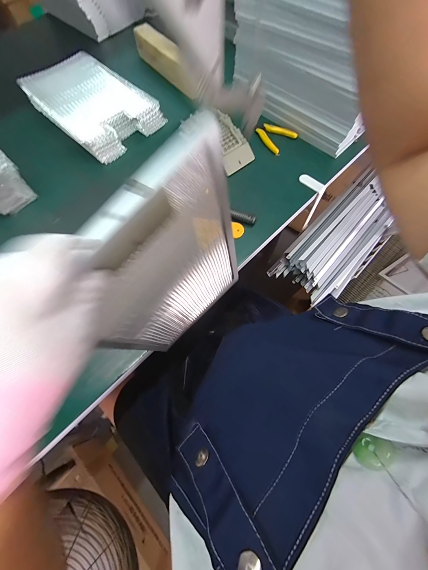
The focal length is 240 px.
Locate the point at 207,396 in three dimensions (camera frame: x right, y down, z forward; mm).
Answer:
(-7, 123, 264)

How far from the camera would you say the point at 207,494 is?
7.07 inches

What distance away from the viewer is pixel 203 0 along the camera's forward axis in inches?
6.06

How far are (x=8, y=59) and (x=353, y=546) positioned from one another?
1414 millimetres

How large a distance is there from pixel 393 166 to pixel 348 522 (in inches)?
11.13

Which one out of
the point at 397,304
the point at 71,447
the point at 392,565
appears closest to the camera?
the point at 392,565

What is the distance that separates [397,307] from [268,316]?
10.97 inches

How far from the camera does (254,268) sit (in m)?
1.125

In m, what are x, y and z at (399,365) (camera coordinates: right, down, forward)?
(0.132, 0.057, 0.170)

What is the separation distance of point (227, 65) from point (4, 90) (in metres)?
0.841

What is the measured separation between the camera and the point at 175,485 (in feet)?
0.716

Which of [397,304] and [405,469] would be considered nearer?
[405,469]

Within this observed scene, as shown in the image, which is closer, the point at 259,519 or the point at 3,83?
the point at 259,519

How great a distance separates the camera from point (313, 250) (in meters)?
0.595

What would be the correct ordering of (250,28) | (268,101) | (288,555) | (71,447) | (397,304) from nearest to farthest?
(288,555), (397,304), (250,28), (268,101), (71,447)

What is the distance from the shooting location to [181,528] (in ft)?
0.598

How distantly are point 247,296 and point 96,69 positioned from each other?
2.440ft

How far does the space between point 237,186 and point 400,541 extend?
584 mm

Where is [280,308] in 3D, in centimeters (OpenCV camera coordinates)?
(14.8, 5.3, 52.9)

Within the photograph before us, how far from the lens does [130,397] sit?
20.02 inches

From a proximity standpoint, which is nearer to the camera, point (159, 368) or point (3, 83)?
point (159, 368)

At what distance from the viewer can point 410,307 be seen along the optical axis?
0.706ft

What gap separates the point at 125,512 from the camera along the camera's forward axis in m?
0.791
